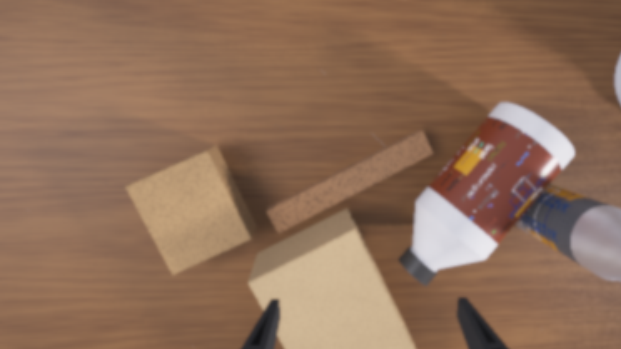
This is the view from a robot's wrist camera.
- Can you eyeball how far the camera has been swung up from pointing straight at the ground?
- 11 degrees.
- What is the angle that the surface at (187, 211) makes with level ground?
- 0 degrees.
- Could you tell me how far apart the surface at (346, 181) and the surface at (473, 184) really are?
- 101mm.
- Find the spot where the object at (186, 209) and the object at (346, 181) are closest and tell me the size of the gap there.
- 15mm.
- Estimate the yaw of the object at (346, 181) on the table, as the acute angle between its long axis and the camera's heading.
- 65 degrees.
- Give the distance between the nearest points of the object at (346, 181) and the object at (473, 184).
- 15mm.
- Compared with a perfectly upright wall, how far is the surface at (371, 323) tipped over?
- 90 degrees.
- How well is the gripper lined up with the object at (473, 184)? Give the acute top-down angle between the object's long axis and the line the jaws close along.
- 49 degrees.
